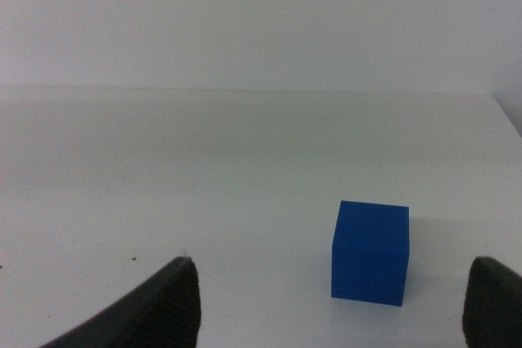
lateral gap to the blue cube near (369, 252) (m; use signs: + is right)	+0.031
